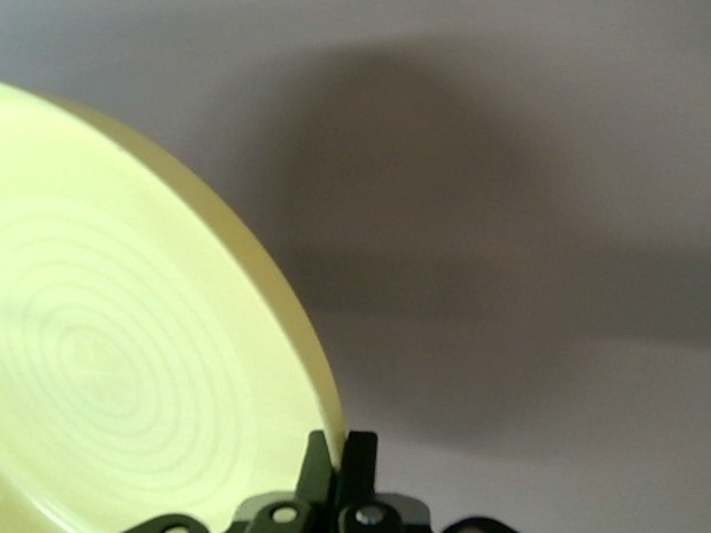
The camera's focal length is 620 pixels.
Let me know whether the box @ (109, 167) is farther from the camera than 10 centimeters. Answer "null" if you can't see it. null
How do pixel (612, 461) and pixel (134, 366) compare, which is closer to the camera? pixel (134, 366)
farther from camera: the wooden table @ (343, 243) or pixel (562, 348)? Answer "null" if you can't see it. null
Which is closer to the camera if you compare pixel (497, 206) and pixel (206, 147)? pixel (497, 206)
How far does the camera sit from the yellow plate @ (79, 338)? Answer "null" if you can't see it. 20.2 centimeters
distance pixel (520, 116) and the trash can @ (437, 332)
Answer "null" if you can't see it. null
